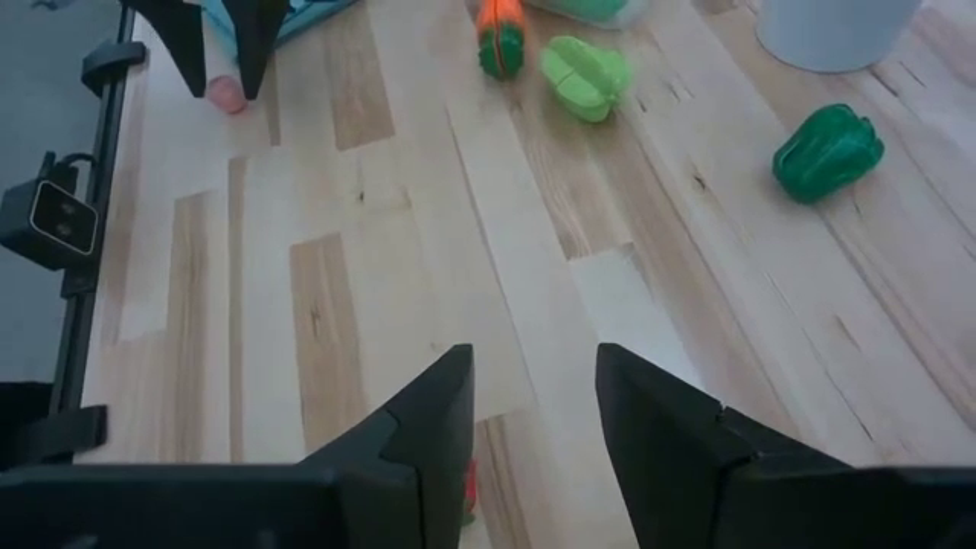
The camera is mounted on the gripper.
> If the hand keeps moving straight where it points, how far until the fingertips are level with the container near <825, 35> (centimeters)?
Still 27.5 centimeters.
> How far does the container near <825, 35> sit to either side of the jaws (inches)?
8.5 inches right, roughly.
